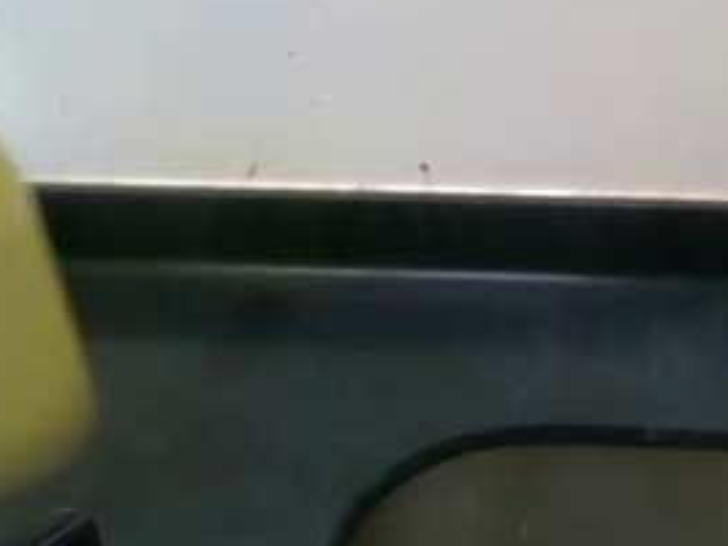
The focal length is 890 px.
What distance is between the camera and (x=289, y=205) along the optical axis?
1.685 feet

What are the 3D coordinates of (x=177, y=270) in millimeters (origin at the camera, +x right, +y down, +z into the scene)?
(-102, -2, 541)

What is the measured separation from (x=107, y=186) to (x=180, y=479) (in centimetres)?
22.2

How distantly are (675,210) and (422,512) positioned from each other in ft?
0.706

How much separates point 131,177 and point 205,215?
5.1cm

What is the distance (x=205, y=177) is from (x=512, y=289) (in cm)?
18.7

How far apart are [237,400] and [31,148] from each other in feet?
0.731

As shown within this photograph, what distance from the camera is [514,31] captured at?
1.484 ft

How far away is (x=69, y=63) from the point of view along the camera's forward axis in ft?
1.710

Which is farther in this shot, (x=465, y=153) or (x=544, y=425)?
(x=465, y=153)

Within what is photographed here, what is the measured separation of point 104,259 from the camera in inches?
21.85

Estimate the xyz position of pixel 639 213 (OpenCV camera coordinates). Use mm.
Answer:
(149, -32, 464)

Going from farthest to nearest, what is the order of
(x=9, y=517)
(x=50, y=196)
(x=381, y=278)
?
(x=50, y=196) > (x=381, y=278) > (x=9, y=517)

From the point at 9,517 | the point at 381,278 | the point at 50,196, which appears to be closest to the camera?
the point at 9,517

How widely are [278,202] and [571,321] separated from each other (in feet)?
0.583

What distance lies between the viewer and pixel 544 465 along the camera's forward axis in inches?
14.62

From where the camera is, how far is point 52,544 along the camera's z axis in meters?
0.095

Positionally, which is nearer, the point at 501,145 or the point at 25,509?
the point at 25,509

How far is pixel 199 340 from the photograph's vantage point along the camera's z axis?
0.473 metres

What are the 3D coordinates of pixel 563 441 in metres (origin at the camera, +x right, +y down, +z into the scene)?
(0.085, 0.072, 0.371)

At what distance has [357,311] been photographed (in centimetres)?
48.1

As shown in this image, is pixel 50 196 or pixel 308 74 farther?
pixel 50 196

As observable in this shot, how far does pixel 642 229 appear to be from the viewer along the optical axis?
0.468 m
